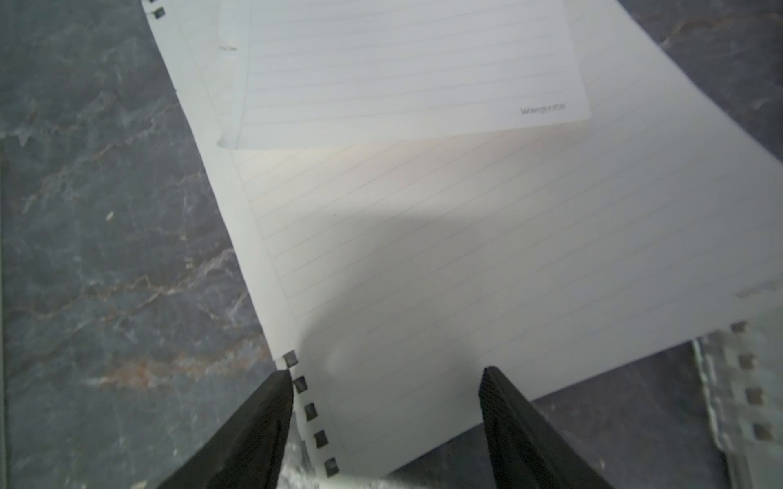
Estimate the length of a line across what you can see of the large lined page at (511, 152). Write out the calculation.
Physical size ≈ 19.2 cm
Opposite edges: (237, 254), (693, 86)
Apparent size = √((693 − 237)² + (254 − 86)²) = 486 px
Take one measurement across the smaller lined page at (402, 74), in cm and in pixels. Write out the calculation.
Physical size ≈ 14.9 cm
Opposite edges: (235, 74), (580, 74)
Apparent size = 580 − 235 = 345 px
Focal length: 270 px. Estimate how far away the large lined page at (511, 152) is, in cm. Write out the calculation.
Distance = focal length × physical size / apparent size = 270 × 19.2 / 486 = 10.7 cm
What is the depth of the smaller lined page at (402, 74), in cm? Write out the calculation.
Distance = focal length × physical size / apparent size = 270 × 14.9 / 345 = 11.7 cm
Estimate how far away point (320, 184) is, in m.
0.115
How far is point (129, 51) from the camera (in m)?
0.135
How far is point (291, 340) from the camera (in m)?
0.108
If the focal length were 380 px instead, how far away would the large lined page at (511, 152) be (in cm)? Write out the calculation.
Distance = focal length × physical size / apparent size = 380 × 19.2 / 486 = 15.0 cm
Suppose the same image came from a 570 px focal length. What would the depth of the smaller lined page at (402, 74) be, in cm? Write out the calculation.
Distance = focal length × physical size / apparent size = 570 × 14.9 / 345 = 24.6 cm
